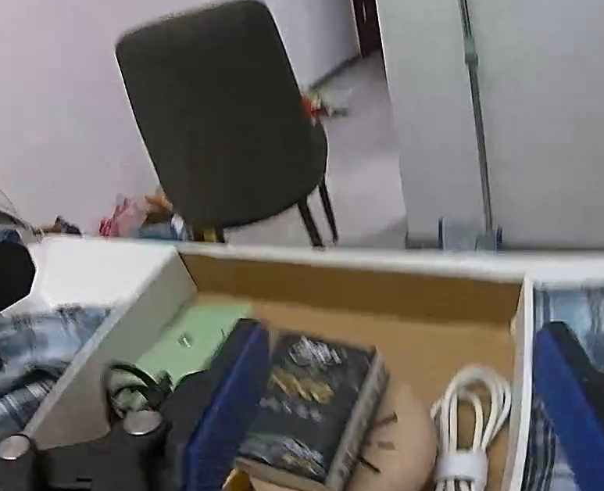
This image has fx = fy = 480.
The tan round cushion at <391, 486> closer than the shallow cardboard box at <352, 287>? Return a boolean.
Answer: true
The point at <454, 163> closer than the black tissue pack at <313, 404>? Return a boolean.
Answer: false
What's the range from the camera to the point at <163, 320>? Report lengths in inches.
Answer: Its depth is about 12.9 in.
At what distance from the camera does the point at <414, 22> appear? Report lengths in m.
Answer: Its depth is about 1.132 m.
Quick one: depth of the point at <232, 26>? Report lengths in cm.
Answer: It's about 88.9 cm away.
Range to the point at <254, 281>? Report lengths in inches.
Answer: Depth: 12.7 in.
